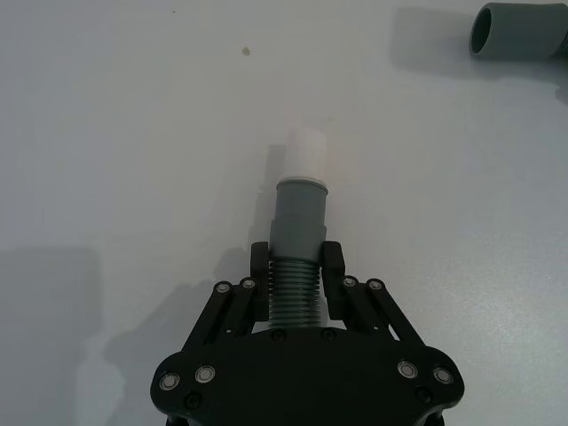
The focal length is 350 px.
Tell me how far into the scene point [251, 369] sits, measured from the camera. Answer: 10.2 cm
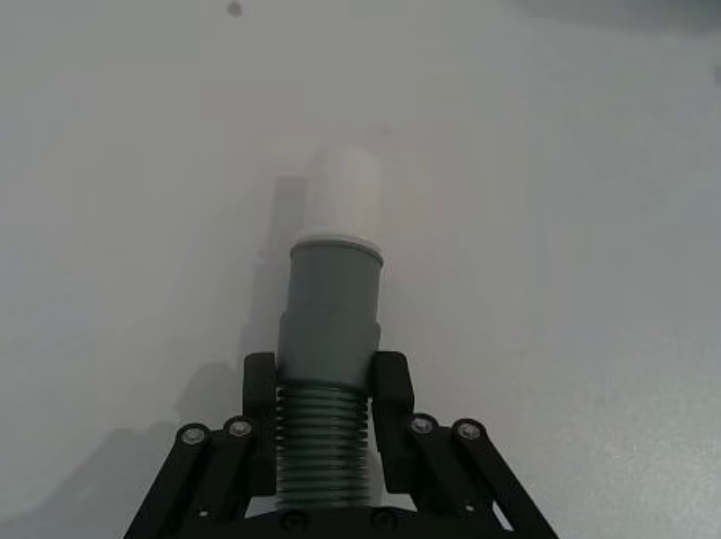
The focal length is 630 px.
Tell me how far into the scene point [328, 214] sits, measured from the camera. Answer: 17.7 cm
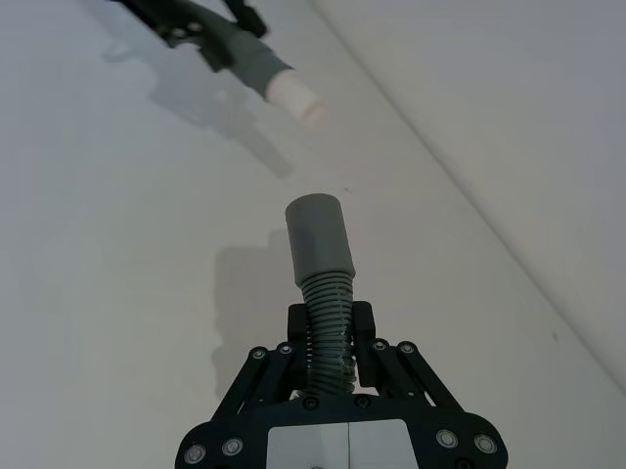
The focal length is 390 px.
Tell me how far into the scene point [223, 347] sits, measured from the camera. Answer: 26.8 cm
